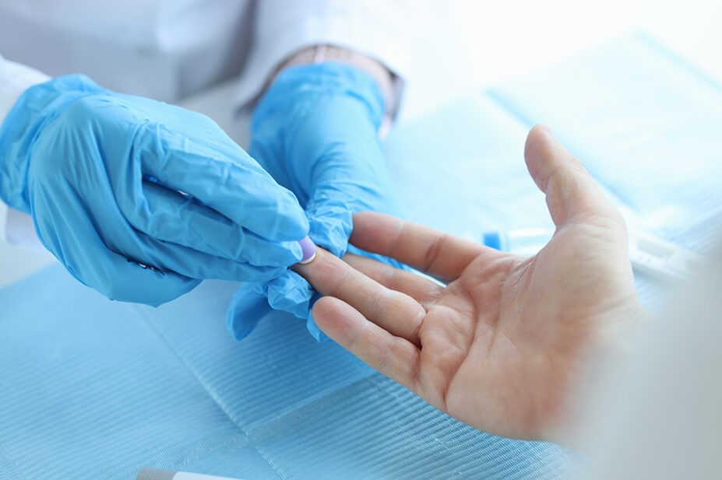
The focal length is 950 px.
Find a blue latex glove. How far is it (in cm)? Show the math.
Pixel: (318, 169)
Edges: (241, 338), (341, 64)
Size in pixels = sqrt((341 - 241)^2 + (338 - 64)^2) = 292 px
True size: about 17.0 cm
Depth = focal length * true size / size in pixels = 950 * 17.0 / 292 = 55.3 cm
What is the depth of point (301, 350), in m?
0.508
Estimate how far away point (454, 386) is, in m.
0.444
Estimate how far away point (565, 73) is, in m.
0.677
